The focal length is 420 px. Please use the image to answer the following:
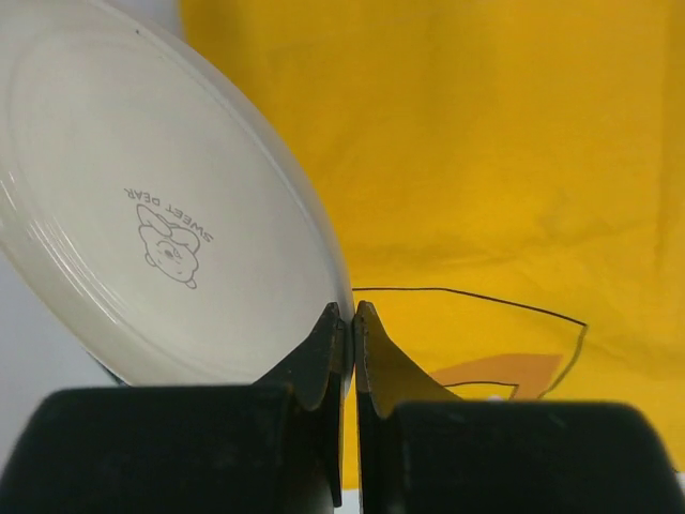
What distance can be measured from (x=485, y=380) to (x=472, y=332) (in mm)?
42

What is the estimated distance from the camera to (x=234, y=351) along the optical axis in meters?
0.19

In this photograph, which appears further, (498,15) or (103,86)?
(498,15)

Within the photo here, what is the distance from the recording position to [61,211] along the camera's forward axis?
186mm

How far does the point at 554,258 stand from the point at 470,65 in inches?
5.09

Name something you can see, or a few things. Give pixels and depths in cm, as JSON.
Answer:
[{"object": "white plate", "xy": [162, 214], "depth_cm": 16.4}]

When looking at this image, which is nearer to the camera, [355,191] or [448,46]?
[448,46]

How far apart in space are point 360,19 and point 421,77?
0.149ft

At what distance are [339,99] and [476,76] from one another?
3.07 inches

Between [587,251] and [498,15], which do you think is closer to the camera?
[498,15]

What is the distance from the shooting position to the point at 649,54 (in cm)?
22.0

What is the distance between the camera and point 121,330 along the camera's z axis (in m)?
0.21

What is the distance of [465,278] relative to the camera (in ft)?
0.91

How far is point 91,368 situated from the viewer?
33.5cm

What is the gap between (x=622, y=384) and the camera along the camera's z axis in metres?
0.29

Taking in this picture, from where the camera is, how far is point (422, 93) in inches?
9.35

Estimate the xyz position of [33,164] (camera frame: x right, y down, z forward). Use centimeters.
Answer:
(-13.3, -4.0, 17.5)

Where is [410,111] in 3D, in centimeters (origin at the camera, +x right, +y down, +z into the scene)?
(3.6, -8.4, 24.2)
